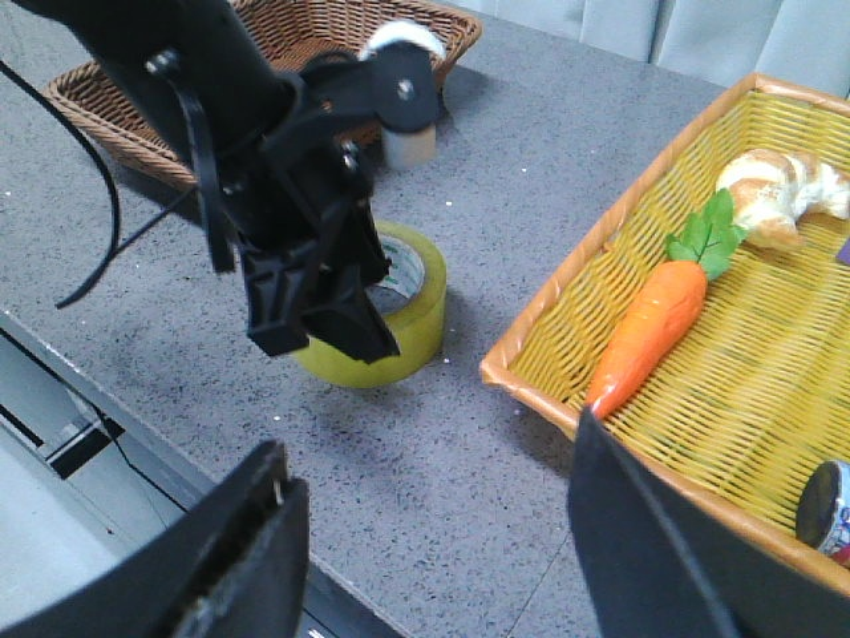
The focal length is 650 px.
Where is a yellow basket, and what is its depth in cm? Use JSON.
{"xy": [739, 415], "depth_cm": 39.1}
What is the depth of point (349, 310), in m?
0.307
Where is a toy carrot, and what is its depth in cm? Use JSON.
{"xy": [666, 309], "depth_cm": 40.8}
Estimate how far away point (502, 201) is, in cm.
55.2
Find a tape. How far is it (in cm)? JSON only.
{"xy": [417, 271], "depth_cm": 43.3}
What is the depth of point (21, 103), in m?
0.650
